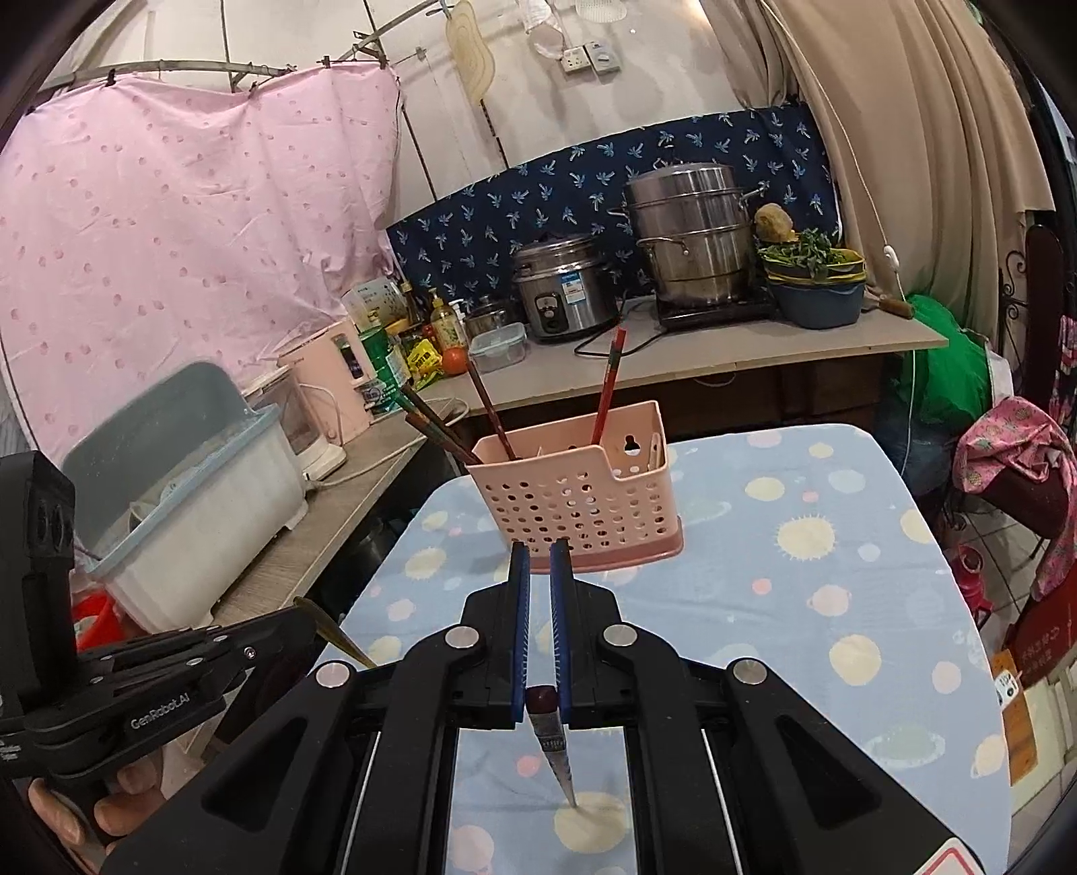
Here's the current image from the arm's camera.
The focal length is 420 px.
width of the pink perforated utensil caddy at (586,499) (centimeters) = 18
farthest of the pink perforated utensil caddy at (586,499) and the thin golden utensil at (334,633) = pink perforated utensil caddy
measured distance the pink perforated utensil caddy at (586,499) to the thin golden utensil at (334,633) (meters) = 0.26
